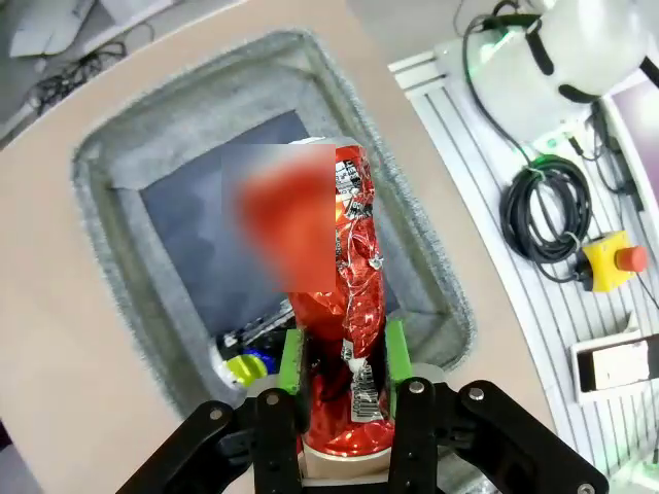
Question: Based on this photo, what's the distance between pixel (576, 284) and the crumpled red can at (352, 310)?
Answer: 0.510 meters

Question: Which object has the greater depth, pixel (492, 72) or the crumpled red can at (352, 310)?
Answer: Pixel (492, 72)

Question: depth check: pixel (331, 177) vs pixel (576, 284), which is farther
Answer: Pixel (576, 284)

